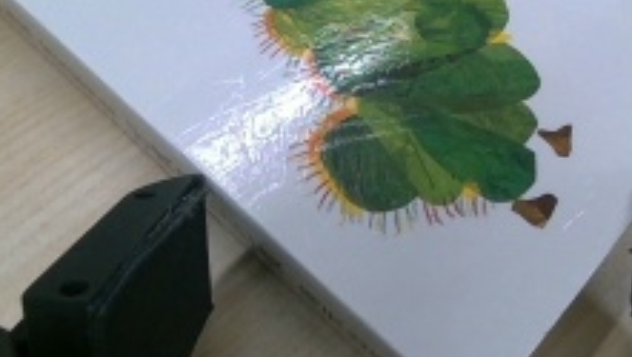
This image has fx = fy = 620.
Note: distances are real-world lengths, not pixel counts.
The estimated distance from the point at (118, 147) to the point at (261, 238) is 46 mm.
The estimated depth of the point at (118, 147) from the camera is 122 mm.
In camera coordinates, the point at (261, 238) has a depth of 90 mm.
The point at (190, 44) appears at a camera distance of 101 mm.
